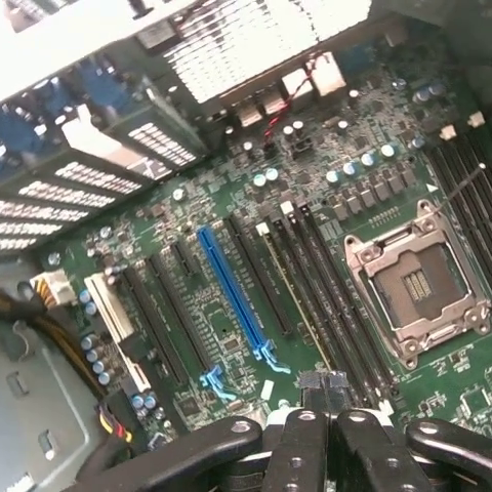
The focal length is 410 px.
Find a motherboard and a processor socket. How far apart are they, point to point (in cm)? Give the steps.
Motherboard: at (355, 243), depth ≈ 27.9 cm
Processor socket: at (416, 281), depth ≈ 27.9 cm
Offset across the image ≈ 5.0 cm
Depth offset = 27.9 − 27.9 = 0.0 cm
Straight-line distance = √(offset across the image² + depth offset²) = √(5.0² + 0.0²) = 5.0 cm
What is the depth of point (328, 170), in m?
0.28
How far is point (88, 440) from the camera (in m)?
0.26
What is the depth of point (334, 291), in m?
0.28
